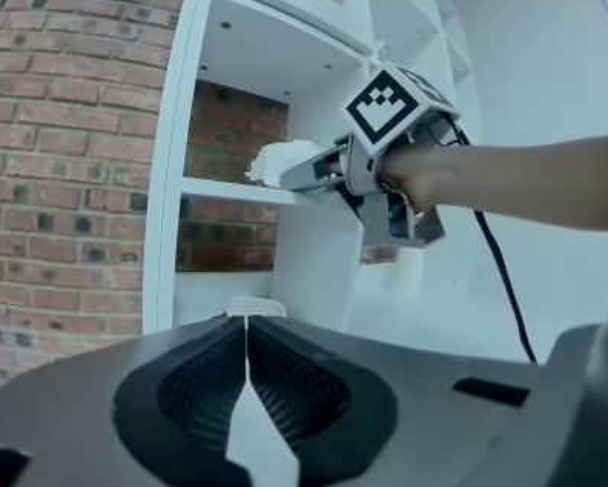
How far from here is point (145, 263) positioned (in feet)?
0.610

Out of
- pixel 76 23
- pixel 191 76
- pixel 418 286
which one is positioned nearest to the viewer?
pixel 191 76

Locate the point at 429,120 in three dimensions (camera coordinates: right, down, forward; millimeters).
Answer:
(116, -103, 185)

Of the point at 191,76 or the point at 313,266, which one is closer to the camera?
the point at 191,76

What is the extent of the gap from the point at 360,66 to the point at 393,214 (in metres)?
0.270

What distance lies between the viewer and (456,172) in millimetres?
187

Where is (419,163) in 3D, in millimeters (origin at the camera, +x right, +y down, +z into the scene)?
(107, -68, 199)

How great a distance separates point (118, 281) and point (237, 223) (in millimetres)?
310

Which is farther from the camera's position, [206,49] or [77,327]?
[77,327]

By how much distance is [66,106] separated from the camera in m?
0.256

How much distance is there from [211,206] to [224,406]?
1.560 feet

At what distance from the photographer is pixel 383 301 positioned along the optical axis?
2.260 feet

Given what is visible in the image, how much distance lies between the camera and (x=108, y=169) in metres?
0.346

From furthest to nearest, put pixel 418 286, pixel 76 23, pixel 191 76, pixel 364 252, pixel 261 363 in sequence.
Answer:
1. pixel 364 252
2. pixel 418 286
3. pixel 76 23
4. pixel 191 76
5. pixel 261 363

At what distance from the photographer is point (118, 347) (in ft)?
0.217

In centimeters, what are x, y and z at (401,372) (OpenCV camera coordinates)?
(3.1, 4.0, 7.0)

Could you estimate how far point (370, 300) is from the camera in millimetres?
686

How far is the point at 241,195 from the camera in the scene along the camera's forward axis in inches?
9.52

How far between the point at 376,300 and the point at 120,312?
0.670 metres

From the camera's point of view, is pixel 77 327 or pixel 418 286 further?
pixel 418 286

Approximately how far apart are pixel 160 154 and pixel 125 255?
14.12 inches

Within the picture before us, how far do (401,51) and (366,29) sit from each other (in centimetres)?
48.7

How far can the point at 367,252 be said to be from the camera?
902 mm
